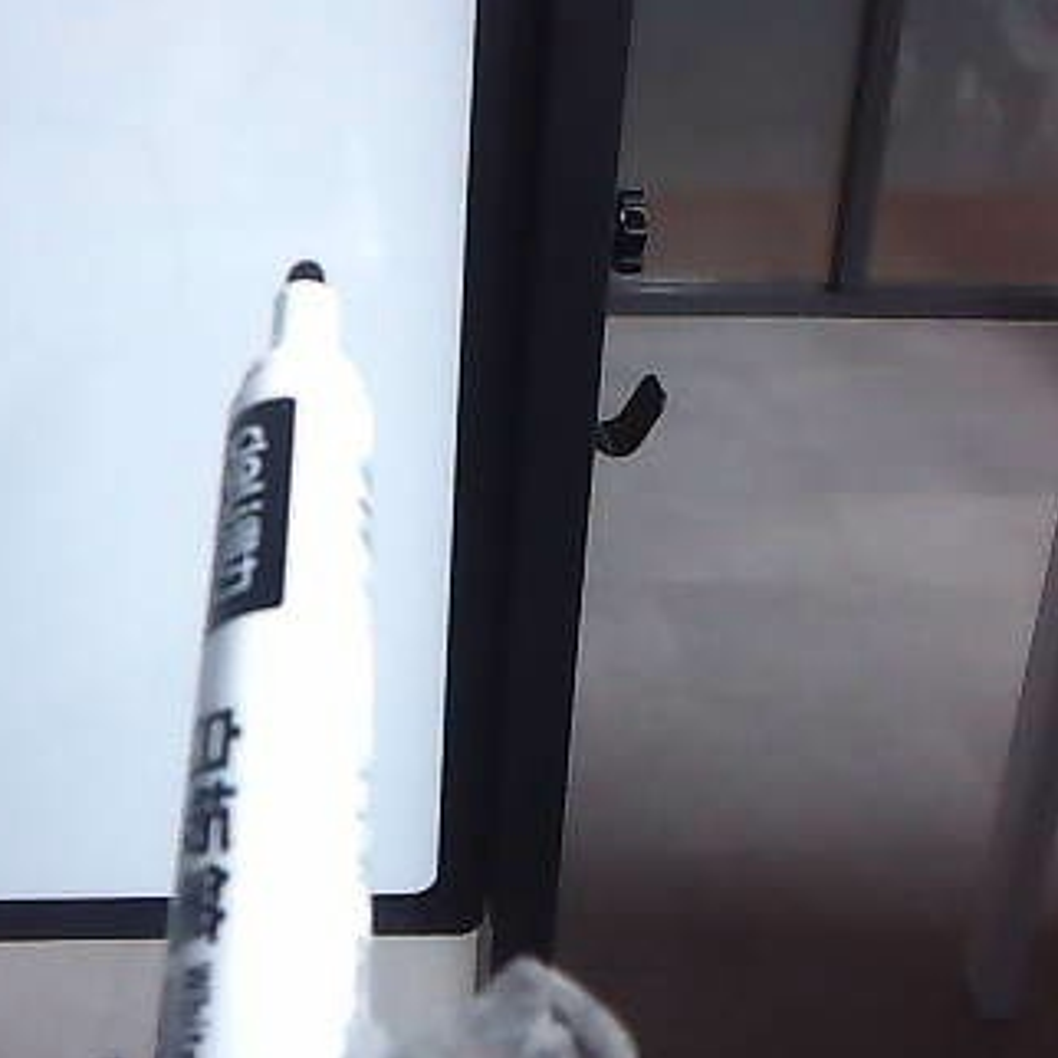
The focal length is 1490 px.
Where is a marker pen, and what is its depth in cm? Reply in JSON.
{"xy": [271, 898], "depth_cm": 10.0}
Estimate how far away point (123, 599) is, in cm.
43.7
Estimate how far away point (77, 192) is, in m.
0.386
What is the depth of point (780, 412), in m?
2.764
